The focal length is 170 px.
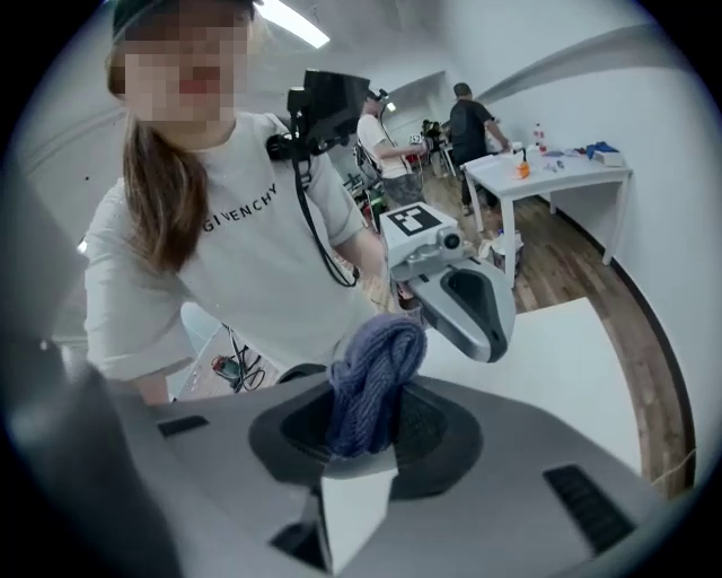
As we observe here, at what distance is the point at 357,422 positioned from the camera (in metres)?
0.083

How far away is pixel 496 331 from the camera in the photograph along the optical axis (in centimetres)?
10.5

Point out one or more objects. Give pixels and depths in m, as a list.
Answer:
- bunched cloth (373, 377): 0.086 m

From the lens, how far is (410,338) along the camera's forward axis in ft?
0.295

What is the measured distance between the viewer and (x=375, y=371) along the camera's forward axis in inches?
3.41

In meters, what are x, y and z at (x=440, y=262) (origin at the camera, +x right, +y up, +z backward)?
(0.084, 0.027, -0.176)

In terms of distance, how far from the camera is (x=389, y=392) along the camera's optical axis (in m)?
0.087

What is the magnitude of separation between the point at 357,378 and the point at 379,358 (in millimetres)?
17

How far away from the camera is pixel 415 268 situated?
0.600ft

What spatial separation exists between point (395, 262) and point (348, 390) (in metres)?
0.146

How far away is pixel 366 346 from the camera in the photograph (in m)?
0.089

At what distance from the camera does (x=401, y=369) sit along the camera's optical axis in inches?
3.47

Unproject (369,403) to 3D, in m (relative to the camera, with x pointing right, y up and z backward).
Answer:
(0.003, -0.064, -0.083)
